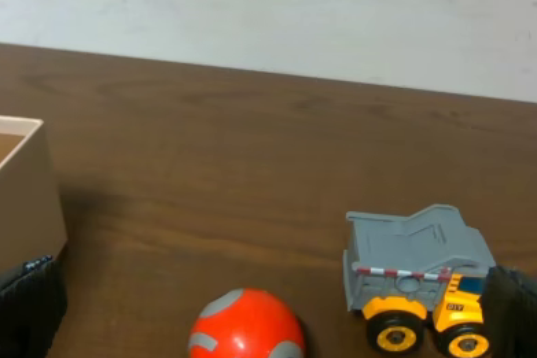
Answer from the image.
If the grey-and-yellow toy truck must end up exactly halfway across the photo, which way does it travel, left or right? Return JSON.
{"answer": "left"}

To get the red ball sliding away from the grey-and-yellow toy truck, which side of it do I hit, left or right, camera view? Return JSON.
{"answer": "right"}

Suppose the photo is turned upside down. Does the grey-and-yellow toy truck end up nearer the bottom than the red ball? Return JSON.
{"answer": "yes"}

